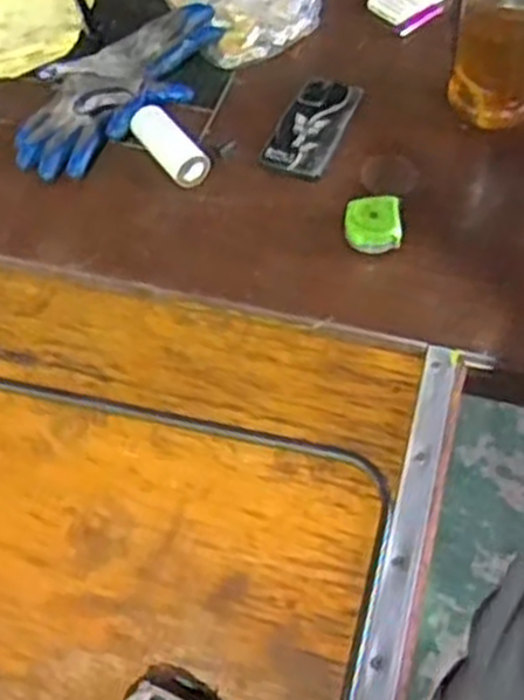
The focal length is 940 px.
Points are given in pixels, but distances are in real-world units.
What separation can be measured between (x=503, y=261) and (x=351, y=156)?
20.7cm

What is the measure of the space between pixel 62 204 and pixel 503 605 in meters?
0.737

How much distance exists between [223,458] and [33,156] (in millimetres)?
425

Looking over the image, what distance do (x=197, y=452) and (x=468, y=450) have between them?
3.051 feet

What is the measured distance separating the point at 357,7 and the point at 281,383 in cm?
56.5

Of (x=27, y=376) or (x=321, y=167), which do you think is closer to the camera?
(x=27, y=376)

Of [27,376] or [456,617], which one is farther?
[456,617]

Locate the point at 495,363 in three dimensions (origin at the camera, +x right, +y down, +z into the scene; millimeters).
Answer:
(217, 13, 862)

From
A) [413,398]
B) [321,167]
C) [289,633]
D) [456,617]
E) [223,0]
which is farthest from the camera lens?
[456,617]

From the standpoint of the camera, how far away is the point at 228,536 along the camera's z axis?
0.781 metres

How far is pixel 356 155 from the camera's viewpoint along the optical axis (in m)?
1.003

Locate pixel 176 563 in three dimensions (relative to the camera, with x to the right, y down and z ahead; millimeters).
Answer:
(-66, 167, 774)

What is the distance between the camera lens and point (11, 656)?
74.4 cm

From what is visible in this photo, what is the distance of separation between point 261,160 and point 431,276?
0.825ft

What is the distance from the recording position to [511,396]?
2.864 ft

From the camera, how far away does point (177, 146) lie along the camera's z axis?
39.83 inches

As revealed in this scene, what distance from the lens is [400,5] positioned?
46.45 inches

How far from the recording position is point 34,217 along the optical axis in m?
1.000

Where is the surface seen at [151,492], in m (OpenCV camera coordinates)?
(-0.090, 0.116, 0.808)

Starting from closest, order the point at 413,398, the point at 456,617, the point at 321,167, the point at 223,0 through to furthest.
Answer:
the point at 413,398 < the point at 321,167 < the point at 223,0 < the point at 456,617

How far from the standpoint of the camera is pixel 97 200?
1.012 m

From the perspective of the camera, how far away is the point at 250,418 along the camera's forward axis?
845mm

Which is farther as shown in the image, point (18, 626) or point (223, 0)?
point (223, 0)
